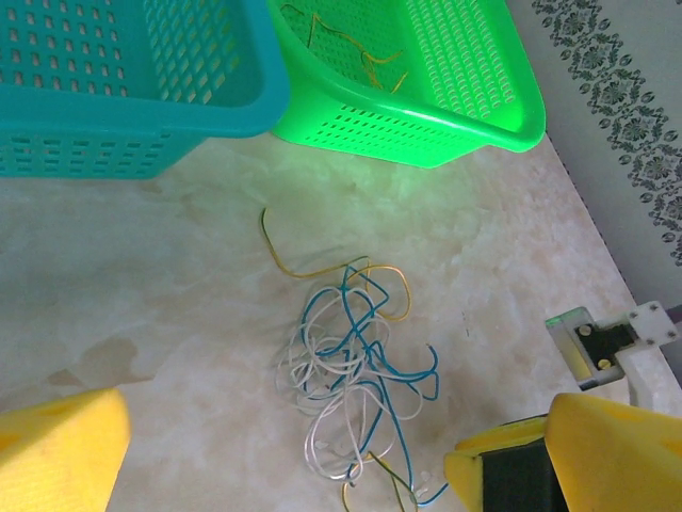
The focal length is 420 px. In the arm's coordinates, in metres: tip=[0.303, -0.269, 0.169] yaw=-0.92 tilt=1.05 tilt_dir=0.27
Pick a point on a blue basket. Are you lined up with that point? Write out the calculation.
Blue basket: pixel (114, 85)
Spot straight below the gripper: (172, 446)
Error right in the picture ≈ -0.074 m
Error up in the picture ≈ 0.201 m
Picture right, in the arm's axes = (cos(yaw), sin(yaw)) = (cos(-0.92), sin(-0.92)) = (0.606, -0.796)
Picture up, in the arm's axes = (-sin(yaw), cos(yaw)) = (0.796, 0.606)
Move = error right × picture right + error up × picture up = -0.074 × (0.606, -0.796) + 0.201 × (0.796, 0.606) = (0.115, 0.181) m
Goal = tip + move = (0.303, -0.269) + (0.115, 0.181) = (0.418, -0.088) m
Length of the move = √(0.115² + 0.181²) = 0.214 m
Lined up (within 0.02 m)? 0.214 ≥ 0.02, so no
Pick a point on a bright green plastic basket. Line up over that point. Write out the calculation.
Bright green plastic basket: pixel (467, 95)
Spot straight below the gripper: (172, 446)
Error right in the picture ≈ 0.205 m
Error up in the picture ≈ 0.314 m
Picture right, in the arm's axes = (cos(yaw), sin(yaw)) = (cos(-0.92), sin(-0.92)) = (0.606, -0.796)
Picture up, in the arm's axes = (-sin(yaw), cos(yaw)) = (0.796, 0.606)
Move = error right × picture right + error up × picture up = 0.205 × (0.606, -0.796) + 0.314 × (0.796, 0.606) = (0.374, 0.027) m
Goal = tip + move = (0.303, -0.269) + (0.374, 0.027) = (0.677, -0.242) m
Length of the move = √(0.374² + 0.027²) = 0.375 m
Lined up before the move (within 0.02 m)? 0.375 ≥ 0.02, so no
